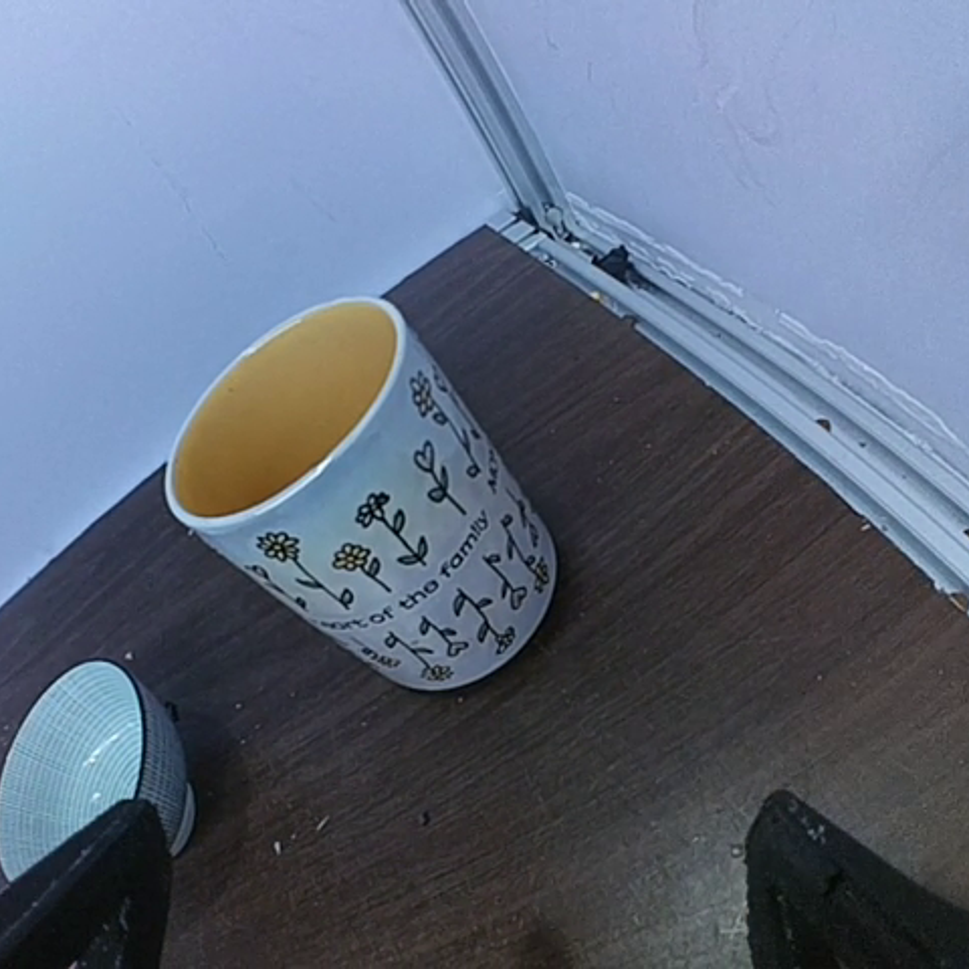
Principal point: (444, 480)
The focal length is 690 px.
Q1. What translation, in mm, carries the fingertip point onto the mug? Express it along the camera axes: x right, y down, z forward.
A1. (-28, -58, 72)

